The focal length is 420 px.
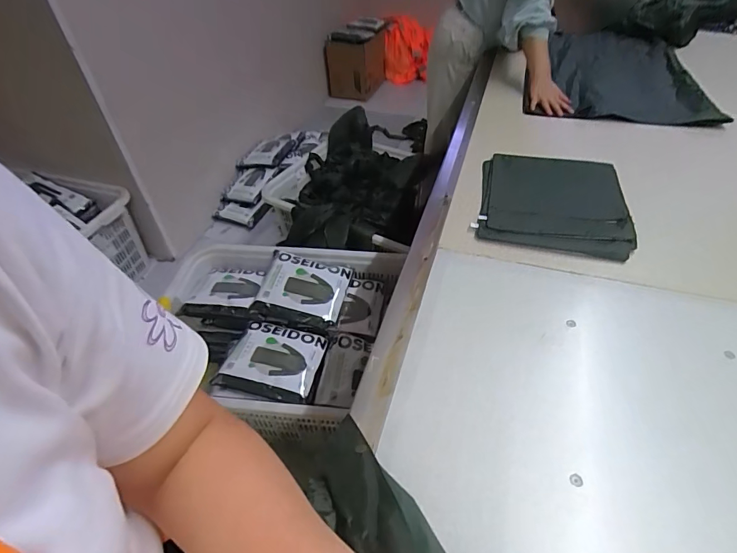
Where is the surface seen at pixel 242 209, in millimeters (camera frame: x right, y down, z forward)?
(-612, -327, 2057)

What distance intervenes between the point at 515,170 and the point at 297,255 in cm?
72.4

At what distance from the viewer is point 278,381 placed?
1136 mm

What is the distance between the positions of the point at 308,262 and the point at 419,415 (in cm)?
89.0

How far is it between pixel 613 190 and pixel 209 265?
1234 millimetres

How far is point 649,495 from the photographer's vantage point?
1.540ft

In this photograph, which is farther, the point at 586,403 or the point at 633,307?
the point at 633,307

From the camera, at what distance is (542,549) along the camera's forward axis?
0.439 m

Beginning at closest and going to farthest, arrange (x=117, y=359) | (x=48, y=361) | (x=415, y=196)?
(x=48, y=361)
(x=117, y=359)
(x=415, y=196)

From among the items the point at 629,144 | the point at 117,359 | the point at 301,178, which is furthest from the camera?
the point at 301,178

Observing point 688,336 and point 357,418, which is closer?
point 357,418

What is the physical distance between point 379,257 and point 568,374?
0.855 meters

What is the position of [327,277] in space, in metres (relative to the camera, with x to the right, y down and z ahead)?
(-0.128, 0.003, 1.327)

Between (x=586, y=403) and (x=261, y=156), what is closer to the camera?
(x=586, y=403)

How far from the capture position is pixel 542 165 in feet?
3.267

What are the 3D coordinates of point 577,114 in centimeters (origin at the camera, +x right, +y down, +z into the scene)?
(57.5, -44.7, 112.8)

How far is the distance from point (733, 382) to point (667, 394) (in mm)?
102

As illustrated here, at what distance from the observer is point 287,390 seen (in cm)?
112.4

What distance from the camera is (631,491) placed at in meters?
0.473

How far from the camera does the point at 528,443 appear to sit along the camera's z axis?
515mm

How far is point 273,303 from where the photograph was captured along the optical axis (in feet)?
4.137

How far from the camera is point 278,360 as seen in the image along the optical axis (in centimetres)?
117.6

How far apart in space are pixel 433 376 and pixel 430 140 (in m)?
1.542
